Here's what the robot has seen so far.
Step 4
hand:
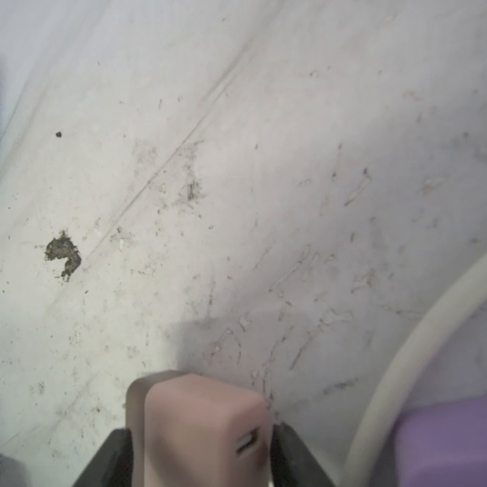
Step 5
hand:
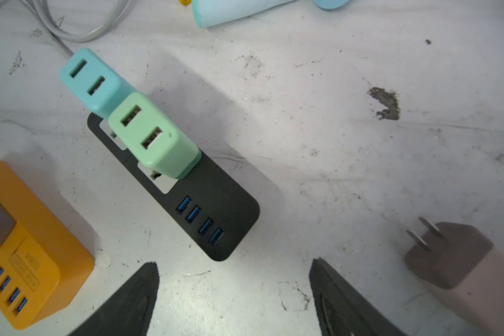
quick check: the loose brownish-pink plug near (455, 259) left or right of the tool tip Right
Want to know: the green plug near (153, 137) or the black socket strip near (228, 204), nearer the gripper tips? The black socket strip
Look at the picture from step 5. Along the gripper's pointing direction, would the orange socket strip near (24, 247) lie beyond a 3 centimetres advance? Yes
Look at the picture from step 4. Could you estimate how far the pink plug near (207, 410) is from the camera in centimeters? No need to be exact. About 9 centimetres
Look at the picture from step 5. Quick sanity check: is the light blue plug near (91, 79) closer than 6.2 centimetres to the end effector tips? No
